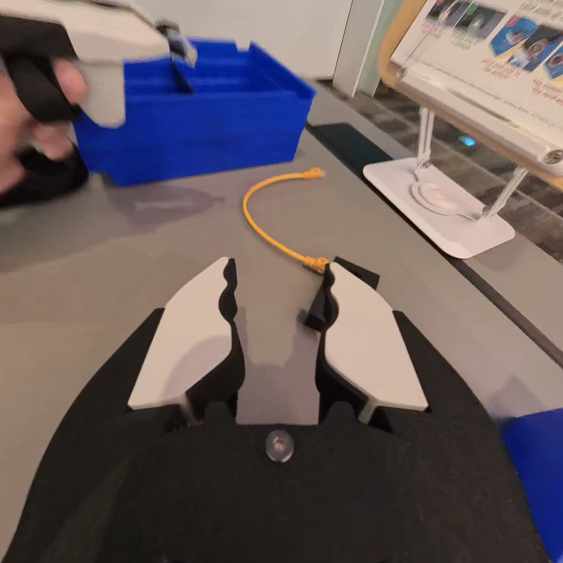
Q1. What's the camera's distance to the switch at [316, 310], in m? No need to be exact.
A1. approximately 0.22 metres

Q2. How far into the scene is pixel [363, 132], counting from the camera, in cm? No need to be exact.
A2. approximately 51 centimetres

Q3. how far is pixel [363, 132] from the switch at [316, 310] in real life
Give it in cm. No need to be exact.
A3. approximately 48 centimetres

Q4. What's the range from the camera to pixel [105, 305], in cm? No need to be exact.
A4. approximately 22 centimetres

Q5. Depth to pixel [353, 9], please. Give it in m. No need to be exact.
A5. approximately 2.49 metres

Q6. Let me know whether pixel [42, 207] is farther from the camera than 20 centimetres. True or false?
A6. true

